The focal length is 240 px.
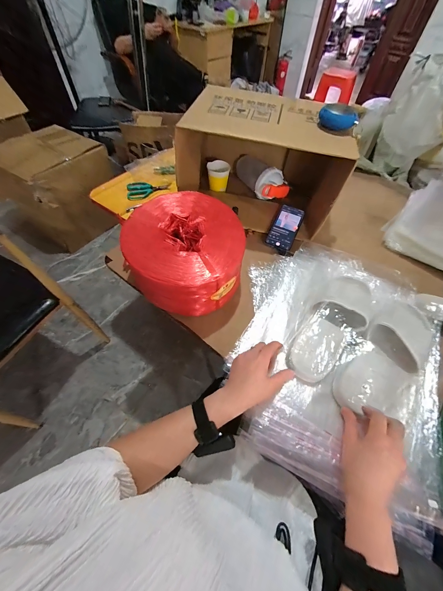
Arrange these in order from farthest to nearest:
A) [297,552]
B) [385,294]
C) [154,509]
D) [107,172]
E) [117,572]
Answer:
1. [107,172]
2. [385,294]
3. [297,552]
4. [154,509]
5. [117,572]

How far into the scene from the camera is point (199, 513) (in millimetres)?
283

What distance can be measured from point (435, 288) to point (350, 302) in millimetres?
338

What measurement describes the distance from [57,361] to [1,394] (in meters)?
0.23

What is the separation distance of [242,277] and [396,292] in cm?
37.2

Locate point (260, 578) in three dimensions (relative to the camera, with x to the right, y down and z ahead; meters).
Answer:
(0.044, 0.319, 0.266)

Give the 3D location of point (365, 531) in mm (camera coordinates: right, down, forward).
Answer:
(191, 313, 313)

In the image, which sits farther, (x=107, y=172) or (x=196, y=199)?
(x=107, y=172)

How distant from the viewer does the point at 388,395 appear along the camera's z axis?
444 millimetres

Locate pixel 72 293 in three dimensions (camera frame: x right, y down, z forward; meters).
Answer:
(-0.809, -0.011, 1.285)

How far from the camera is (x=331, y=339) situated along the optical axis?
435 mm

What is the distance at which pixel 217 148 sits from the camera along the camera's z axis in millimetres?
795

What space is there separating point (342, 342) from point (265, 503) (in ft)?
1.10

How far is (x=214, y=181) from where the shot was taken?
76.3cm

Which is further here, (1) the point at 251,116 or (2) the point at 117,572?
(1) the point at 251,116

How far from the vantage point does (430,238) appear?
68.0cm

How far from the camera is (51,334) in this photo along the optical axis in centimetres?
116.8

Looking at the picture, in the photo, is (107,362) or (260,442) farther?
(107,362)

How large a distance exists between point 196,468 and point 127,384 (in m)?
0.76

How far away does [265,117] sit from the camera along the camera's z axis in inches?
22.81

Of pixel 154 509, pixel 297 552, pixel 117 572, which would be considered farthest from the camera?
pixel 297 552

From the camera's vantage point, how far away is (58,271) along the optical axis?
4.858 feet

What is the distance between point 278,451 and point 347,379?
0.594 feet
